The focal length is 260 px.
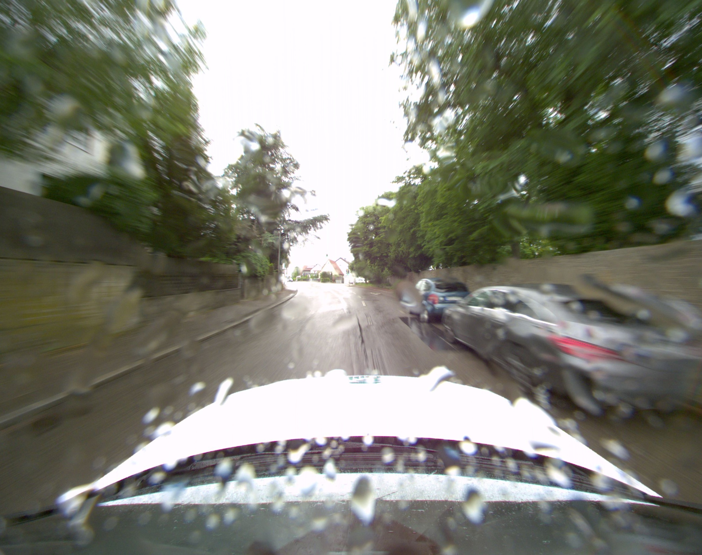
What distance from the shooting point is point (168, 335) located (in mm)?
6775

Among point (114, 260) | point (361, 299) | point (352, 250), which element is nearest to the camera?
point (114, 260)

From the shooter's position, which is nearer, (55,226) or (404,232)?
(55,226)

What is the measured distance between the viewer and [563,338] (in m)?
2.90

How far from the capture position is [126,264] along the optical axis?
273 inches

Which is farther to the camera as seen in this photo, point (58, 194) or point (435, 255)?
point (435, 255)

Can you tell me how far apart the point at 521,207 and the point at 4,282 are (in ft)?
49.9

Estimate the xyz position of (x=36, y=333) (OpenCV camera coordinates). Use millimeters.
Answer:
(-5898, 1055, 4852)

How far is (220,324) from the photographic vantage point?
8.45 meters

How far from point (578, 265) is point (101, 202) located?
12372 millimetres

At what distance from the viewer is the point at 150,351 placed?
536 cm

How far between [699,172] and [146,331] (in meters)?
13.9

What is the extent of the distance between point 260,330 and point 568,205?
9.49 metres

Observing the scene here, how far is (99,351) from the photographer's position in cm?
534

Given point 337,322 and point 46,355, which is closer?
point 46,355

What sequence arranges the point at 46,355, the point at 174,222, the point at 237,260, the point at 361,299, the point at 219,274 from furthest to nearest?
1. the point at 361,299
2. the point at 237,260
3. the point at 219,274
4. the point at 174,222
5. the point at 46,355

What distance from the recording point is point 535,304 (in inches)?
137

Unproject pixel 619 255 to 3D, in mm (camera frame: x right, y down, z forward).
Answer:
(6384, -481, 6370)

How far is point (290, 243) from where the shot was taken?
3043 cm

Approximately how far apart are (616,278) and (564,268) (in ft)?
5.52

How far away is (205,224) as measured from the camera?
30.4 feet

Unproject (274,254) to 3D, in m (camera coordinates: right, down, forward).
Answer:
(-10.14, -2.62, 32.76)

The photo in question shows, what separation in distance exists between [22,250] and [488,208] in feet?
47.6
